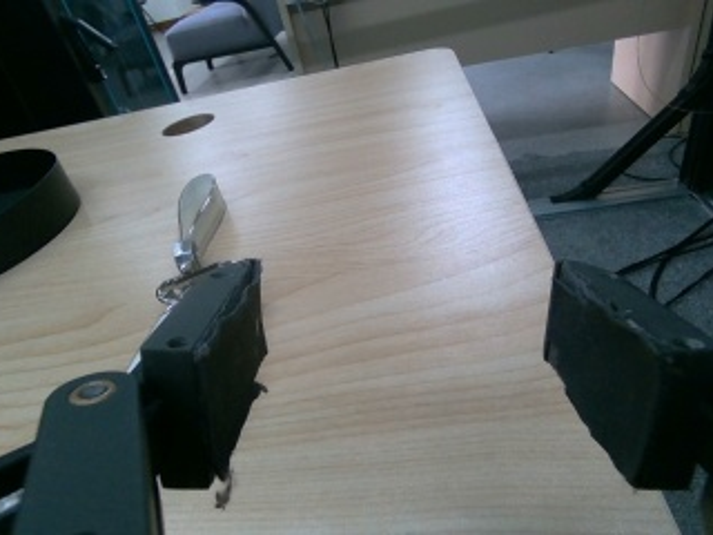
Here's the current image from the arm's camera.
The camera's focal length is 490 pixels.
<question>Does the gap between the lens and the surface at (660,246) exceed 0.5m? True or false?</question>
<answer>true</answer>
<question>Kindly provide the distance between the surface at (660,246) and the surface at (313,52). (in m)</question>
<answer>Just about 1.081m.</answer>
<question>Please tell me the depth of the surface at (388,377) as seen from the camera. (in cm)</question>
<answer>Its depth is about 16.4cm.</answer>
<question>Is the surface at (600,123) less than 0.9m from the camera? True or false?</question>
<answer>false</answer>
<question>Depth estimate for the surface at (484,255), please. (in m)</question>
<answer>Roughly 0.204m.</answer>
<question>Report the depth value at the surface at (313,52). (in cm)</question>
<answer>143.9cm, roughly.</answer>
